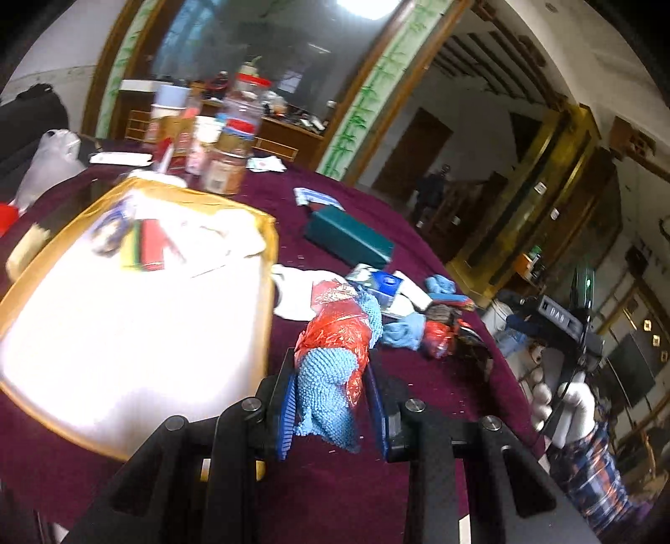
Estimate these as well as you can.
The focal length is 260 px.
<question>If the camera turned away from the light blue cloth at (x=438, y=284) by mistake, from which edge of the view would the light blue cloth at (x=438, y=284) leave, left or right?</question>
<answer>Right</answer>
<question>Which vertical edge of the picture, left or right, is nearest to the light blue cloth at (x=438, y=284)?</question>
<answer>Right</answer>
